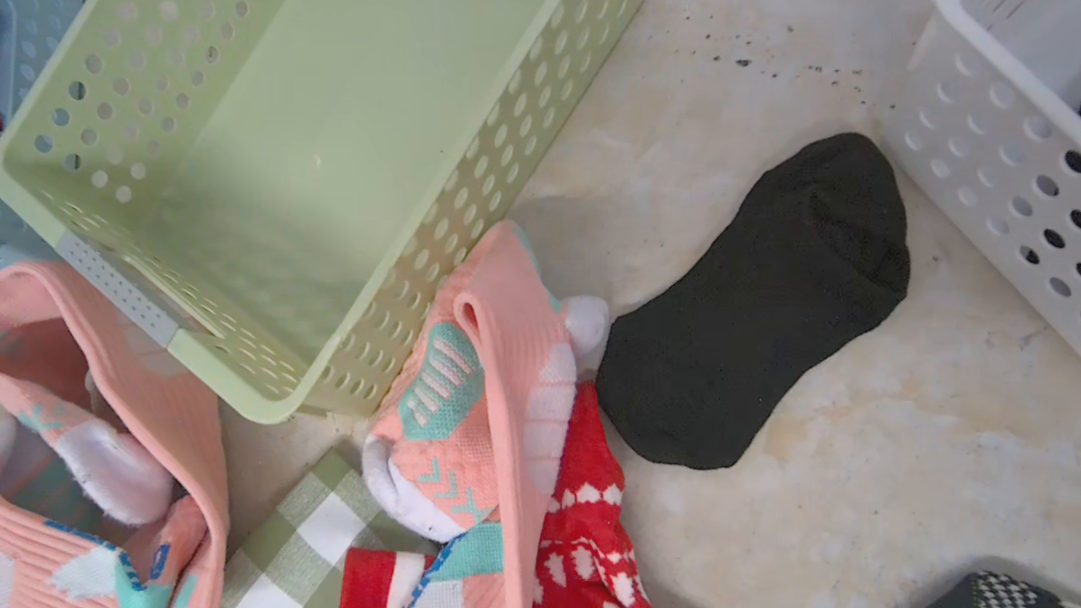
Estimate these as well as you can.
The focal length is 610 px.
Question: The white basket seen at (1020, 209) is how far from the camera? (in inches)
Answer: 8.6in

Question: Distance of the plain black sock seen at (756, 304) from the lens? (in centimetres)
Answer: 26.1cm

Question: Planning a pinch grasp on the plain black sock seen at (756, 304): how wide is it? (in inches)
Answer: 2.6in

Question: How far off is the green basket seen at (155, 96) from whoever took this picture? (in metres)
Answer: 0.316m

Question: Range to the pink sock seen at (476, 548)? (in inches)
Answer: 10.2in

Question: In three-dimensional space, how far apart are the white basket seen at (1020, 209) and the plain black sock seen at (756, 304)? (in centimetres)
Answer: 9.1cm

